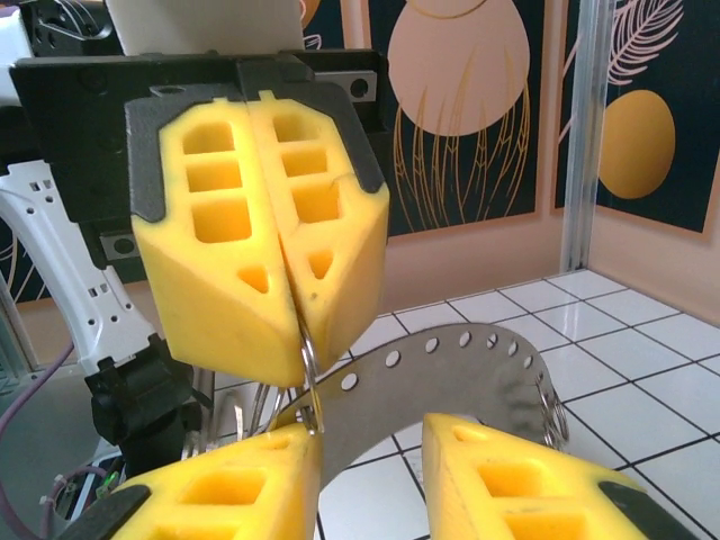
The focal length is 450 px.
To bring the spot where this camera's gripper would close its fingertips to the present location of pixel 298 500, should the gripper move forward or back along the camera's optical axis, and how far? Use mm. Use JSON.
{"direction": "back", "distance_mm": 23}

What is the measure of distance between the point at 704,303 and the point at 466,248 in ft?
1.256

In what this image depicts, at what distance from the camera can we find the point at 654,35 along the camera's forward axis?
67.6 cm

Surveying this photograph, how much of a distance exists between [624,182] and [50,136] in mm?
875

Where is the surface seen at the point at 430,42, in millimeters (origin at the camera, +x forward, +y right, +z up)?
(712, 114, 375)

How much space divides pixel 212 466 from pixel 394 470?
419mm

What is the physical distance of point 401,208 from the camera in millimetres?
793

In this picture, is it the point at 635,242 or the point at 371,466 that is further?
the point at 635,242

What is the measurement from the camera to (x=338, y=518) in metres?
0.404

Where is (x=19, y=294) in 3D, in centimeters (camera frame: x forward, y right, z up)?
(66.4, -51.4, -2.9)

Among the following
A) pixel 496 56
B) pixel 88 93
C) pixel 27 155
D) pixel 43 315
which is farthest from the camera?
pixel 496 56

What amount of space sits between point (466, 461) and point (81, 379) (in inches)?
29.42

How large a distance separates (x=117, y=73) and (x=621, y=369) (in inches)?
24.57

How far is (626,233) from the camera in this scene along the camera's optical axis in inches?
31.49

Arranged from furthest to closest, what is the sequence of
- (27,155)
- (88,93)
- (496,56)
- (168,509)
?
(496,56), (27,155), (88,93), (168,509)

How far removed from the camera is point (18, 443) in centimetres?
54.3

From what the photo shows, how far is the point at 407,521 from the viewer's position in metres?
0.394

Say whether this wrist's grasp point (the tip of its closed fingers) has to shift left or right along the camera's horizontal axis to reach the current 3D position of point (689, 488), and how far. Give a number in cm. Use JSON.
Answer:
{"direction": "right", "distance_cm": 29.4}

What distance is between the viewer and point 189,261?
0.077 meters

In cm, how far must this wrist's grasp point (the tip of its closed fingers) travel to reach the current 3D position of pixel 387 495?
37.5

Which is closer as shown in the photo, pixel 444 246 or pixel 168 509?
pixel 168 509

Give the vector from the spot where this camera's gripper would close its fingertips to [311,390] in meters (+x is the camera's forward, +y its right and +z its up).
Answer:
(-0.014, -0.011, 0.014)

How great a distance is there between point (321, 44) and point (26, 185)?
0.459m

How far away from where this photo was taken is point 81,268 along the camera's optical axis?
1.306 ft

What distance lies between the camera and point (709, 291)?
66.9 centimetres

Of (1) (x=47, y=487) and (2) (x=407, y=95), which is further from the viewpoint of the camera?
(2) (x=407, y=95)

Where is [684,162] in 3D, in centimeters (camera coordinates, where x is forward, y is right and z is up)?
(66.9, 49.4, 17.1)
